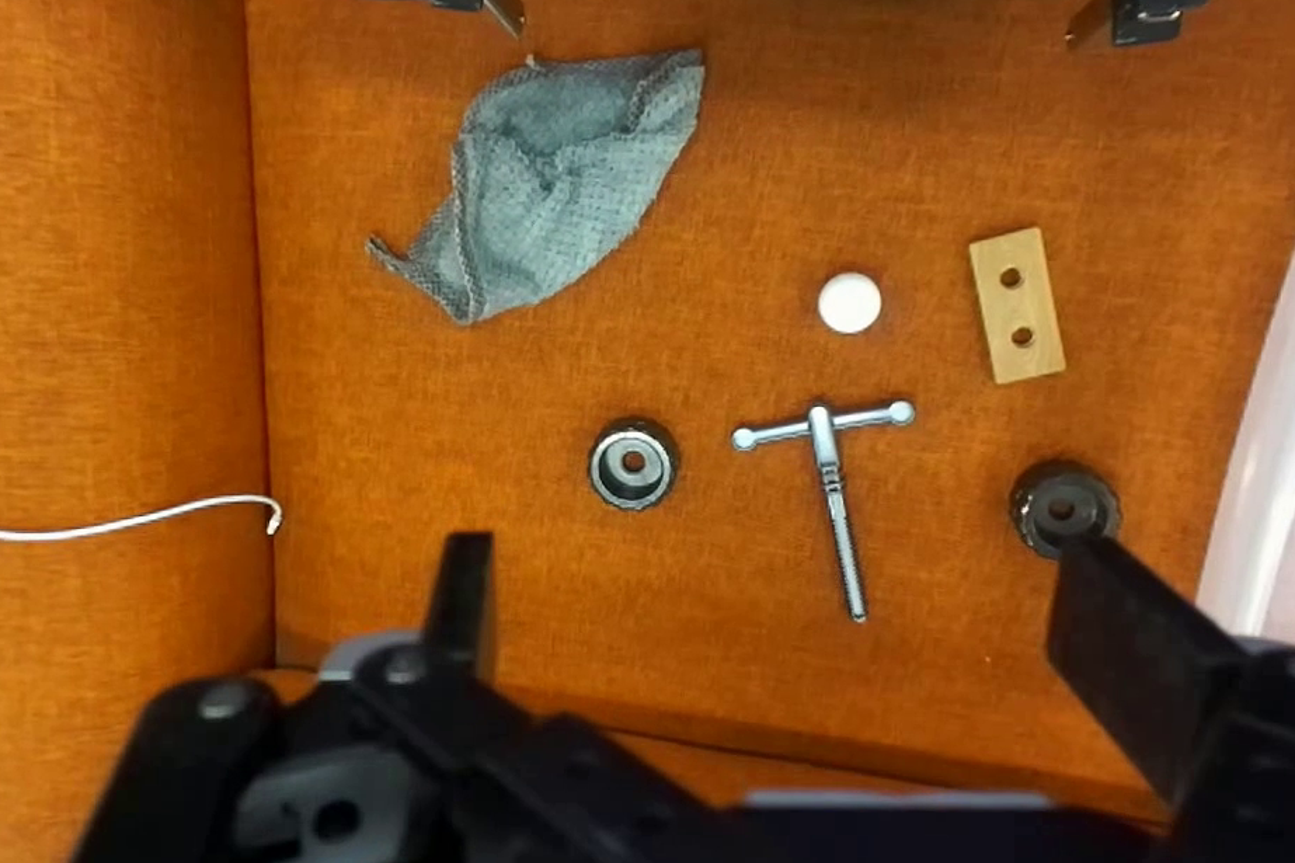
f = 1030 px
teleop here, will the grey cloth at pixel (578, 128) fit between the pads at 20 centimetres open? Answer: Yep
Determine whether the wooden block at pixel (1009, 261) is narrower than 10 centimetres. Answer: Yep
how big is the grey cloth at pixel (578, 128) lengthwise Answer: The estimate for the length of the grey cloth at pixel (578, 128) is 19.6 centimetres.
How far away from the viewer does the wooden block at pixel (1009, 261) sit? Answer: From where the picture was taken, the wooden block at pixel (1009, 261) is about 61.5 centimetres away.
